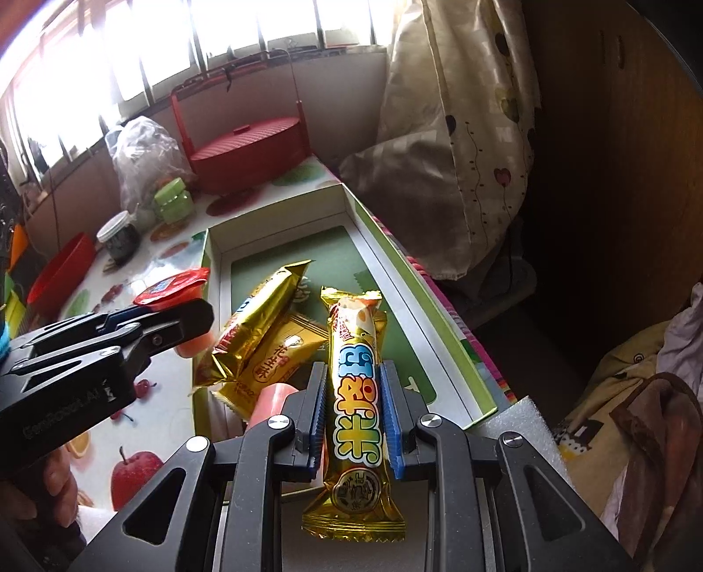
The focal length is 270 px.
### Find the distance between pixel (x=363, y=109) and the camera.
Approx. 22.0 inches.

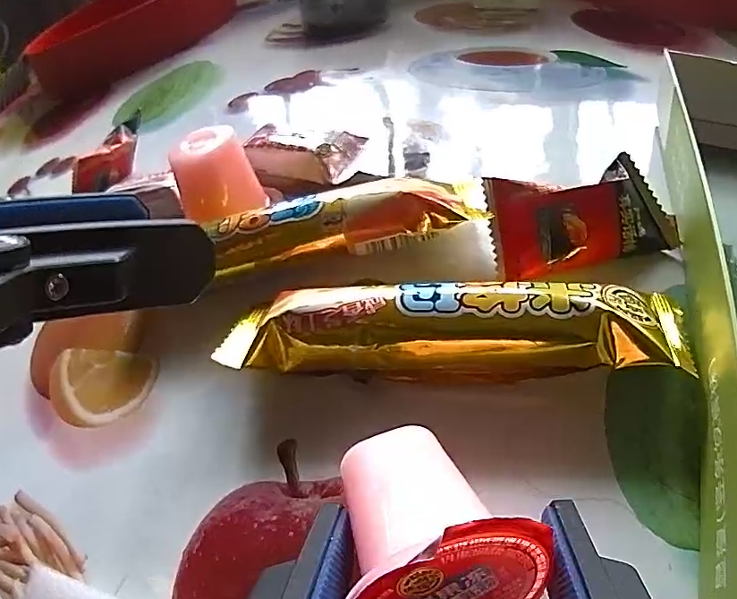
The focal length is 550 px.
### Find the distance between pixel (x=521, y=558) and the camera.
Approx. 3.4 inches.

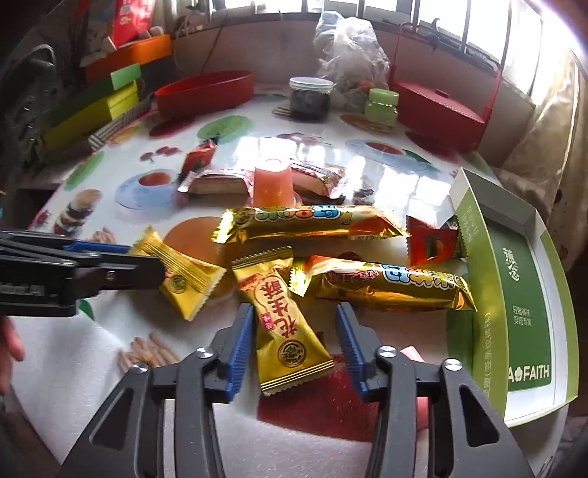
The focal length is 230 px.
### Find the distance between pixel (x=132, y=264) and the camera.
Approx. 3.9 inches.

